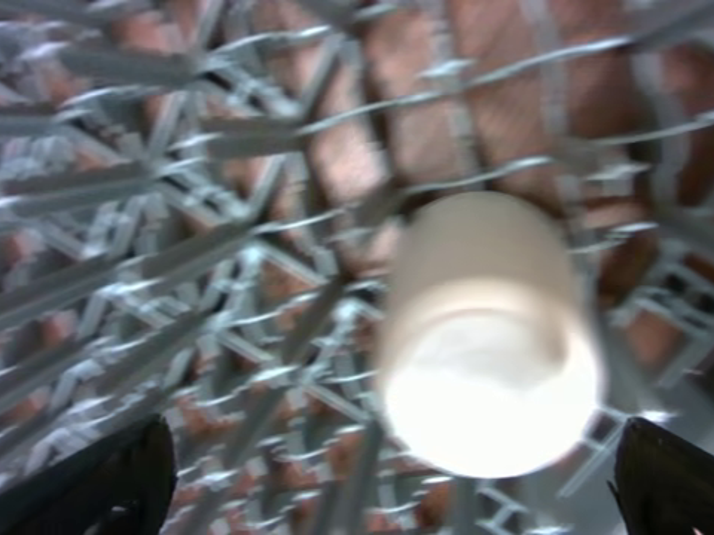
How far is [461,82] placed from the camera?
20.5cm

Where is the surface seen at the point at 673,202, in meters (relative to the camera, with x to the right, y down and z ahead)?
(0.136, -0.028, 0.197)

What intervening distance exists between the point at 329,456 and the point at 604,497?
0.14 metres

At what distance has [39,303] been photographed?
0.21 metres

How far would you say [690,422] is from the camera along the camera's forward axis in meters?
0.19

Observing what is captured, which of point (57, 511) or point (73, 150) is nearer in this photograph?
point (57, 511)

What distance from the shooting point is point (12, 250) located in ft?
0.92

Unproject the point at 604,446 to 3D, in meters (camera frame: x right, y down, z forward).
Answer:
(0.125, 0.091, 0.235)

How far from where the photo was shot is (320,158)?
0.23 metres

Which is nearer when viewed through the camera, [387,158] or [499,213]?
[499,213]

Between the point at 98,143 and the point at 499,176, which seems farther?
the point at 98,143

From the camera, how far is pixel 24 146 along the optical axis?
25.0 cm

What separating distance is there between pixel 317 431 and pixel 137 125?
0.586ft

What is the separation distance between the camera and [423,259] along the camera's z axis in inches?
6.76

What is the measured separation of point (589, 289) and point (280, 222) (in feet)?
0.50

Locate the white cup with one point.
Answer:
[487,335]

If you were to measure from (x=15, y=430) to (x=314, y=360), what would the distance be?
0.19 metres

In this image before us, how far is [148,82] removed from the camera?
21.0cm
